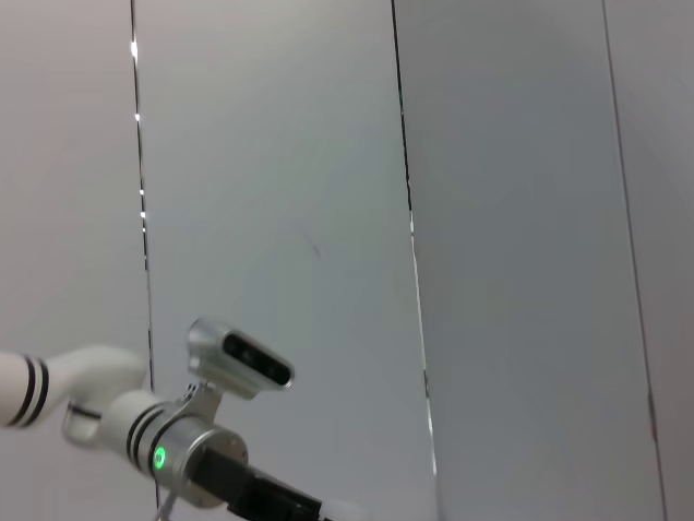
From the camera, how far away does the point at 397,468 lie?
980mm

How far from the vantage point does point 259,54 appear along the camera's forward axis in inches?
36.58

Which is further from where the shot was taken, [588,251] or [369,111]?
[369,111]

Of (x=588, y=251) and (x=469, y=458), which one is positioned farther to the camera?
(x=469, y=458)

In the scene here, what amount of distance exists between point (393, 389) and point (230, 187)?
1.242 ft

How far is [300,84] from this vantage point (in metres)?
0.949

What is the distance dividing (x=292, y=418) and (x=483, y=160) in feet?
1.440

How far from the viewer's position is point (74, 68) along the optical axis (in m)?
0.846

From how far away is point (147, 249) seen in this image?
0.865m

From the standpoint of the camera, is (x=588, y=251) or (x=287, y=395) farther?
(x=287, y=395)

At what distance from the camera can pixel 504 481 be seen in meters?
0.854

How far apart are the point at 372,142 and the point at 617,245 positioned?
1.396 feet

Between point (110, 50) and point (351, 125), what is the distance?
1.108 feet

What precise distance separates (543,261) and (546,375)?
0.133 metres

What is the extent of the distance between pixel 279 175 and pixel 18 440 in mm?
469

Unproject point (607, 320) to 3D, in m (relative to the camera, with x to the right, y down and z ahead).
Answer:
(0.269, 0.062, 0.686)

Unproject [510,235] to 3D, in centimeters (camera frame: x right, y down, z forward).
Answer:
(20.1, -3.1, 81.3)

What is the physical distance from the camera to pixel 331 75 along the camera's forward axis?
96.7cm

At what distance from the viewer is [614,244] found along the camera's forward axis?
671 millimetres

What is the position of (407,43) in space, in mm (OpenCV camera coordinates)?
(91, -325, 993)

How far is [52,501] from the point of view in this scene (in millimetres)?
813
